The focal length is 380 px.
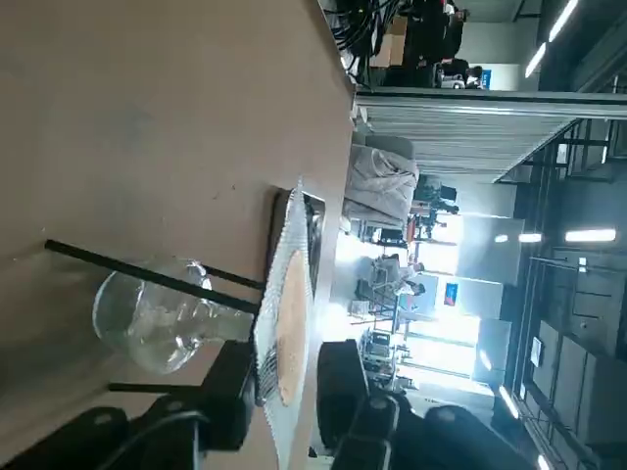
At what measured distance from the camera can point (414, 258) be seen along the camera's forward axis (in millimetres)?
5785

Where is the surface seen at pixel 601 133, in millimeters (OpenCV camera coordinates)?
(3345, -1241, 4414)

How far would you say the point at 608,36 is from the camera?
419.7cm

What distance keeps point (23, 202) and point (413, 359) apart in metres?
6.373

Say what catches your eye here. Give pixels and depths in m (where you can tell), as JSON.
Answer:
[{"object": "mesh", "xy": [283, 295]}, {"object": "burner", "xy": [157, 314], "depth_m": 0.244}]

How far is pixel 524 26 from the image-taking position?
511.3cm

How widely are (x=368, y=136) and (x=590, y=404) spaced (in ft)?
13.630

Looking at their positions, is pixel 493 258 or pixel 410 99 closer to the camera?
pixel 410 99

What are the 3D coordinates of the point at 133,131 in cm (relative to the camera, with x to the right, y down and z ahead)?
(-12.5, -7.4, 25.7)

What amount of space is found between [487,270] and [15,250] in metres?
6.143

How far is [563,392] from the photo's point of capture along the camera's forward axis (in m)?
4.693

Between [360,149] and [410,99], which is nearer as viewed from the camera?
[410,99]

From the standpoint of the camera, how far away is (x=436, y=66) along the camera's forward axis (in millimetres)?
4190

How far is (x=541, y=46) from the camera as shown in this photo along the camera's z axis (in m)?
5.021

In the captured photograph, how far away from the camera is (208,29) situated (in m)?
0.323

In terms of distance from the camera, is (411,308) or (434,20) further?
(411,308)

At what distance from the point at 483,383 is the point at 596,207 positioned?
9.875 feet

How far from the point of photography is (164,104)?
0.283 m
